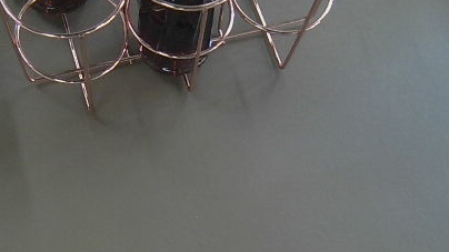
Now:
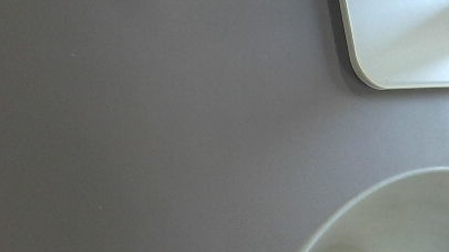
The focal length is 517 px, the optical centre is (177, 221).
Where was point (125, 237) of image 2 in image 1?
out of view
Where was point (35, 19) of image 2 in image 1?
[435, 116]
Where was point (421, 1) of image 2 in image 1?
out of view
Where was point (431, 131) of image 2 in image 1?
out of view
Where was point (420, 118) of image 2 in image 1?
out of view
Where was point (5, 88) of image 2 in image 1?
[430, 175]
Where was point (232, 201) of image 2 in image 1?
out of view
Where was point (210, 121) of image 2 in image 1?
out of view
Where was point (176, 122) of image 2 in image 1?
out of view
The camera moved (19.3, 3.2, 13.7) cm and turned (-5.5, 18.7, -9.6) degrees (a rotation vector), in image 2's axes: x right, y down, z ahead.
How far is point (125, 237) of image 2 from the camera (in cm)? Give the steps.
Match in image 1: out of view, so can't triangulate
Depth: about 38.7 cm
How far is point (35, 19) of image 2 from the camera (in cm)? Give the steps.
Match in image 1: (435, 116)
Lens distortion: small
Without the rotation = (435, 116) rotated by (5.5, -18.7, 9.6) degrees = (268, 104)
Shift in x = 268 - 35 = 233 px
Pixels from centre = 268 - 177 = 91 px
Depth = (focal length * move right - pixels from centre * move ahead) / shift = (517 * 19.3 - 91 * 13.7) / 233 = (9978.1 - 1246.7) / 233 = 8731.4 / 233 = 37.5 cm
